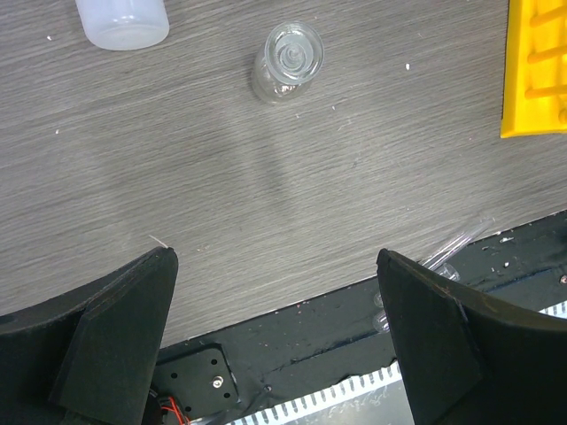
Prompt: how far the yellow holed tube rack at x=536, y=44 from gripper fingers
1) 34.5cm 2) 68.0cm
Response: 1)

